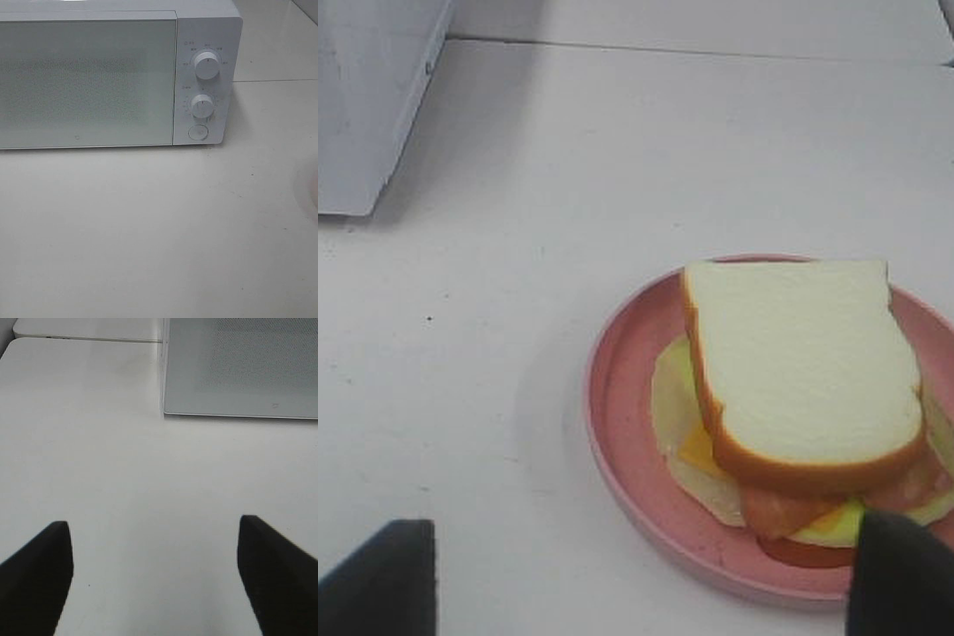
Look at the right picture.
How far ahead, along the approach direction, is the sandwich near [800, 360] from the gripper fingers? No need to be exact.
The along-axis distance from the fingertips to the sandwich near [800, 360] works out to 266 mm.
How far ahead, along the approach direction, is the round pink plate near [626, 421] from the gripper fingers? No need to be exact.
The along-axis distance from the fingertips to the round pink plate near [626, 421] works out to 288 mm.
Which direction and how far sideways to align the fingertips with the round pink plate near [626, 421]? No need to be exact.
The left/right gap between the gripper fingers and the round pink plate near [626, 421] measures 2 mm left.
To center the gripper on the sandwich near [800, 360], go left or right?
In this image, the sandwich near [800, 360] sits on the gripper's right.
